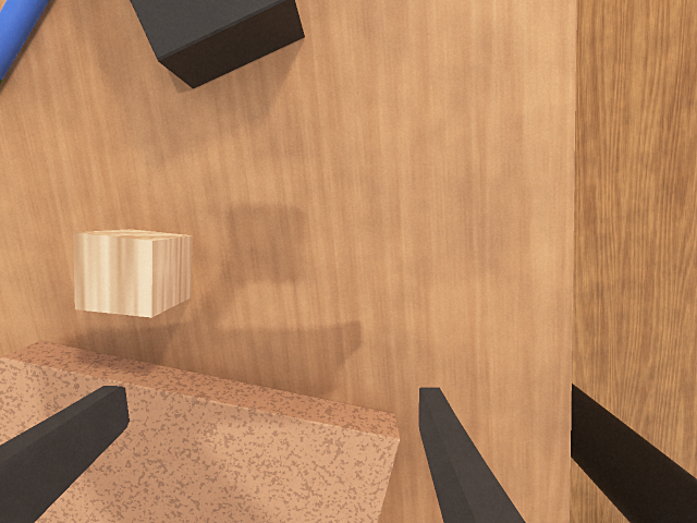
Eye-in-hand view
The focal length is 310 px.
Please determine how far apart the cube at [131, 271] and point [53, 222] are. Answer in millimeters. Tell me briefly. Somewhere around 82 millimetres.
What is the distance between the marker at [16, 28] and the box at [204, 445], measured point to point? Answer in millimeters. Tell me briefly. About 240 millimetres apart.
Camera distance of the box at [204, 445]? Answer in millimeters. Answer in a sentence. It's 177 millimetres away.
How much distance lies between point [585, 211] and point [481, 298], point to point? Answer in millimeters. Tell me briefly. Looks like 891 millimetres.
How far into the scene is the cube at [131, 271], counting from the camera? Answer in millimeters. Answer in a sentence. That's 149 millimetres.
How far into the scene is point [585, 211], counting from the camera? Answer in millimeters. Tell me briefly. Somewhere near 856 millimetres.
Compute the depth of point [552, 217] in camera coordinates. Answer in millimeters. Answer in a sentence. I'd say 179 millimetres.
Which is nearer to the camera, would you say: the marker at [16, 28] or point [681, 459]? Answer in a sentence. That would be the marker at [16, 28].
